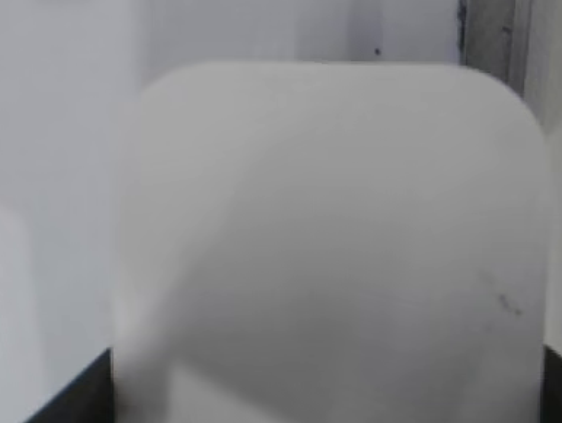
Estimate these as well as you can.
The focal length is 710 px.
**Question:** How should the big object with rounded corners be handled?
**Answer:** Approach it slowly and grip it gently by its sides, since it is very close to the camera and its material is unclear.

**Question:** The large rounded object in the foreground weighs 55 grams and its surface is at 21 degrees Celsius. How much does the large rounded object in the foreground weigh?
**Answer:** It weighs 55 grams.

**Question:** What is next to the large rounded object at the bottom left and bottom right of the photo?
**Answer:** There is a dark patch next to it on each side.

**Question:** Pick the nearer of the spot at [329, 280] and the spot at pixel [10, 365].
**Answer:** the spot at [329, 280]

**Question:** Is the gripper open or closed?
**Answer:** It isn't possible to tell from this photo, because the gripper's fingers can't be clearly made out.

